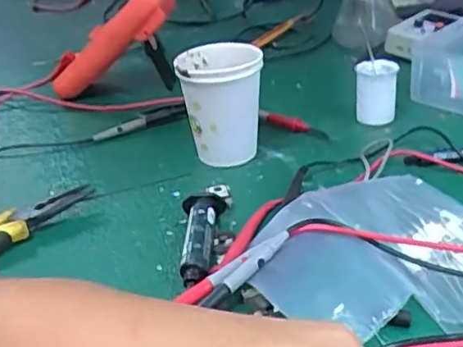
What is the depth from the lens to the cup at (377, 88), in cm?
56.4
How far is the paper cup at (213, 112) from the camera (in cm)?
53.5
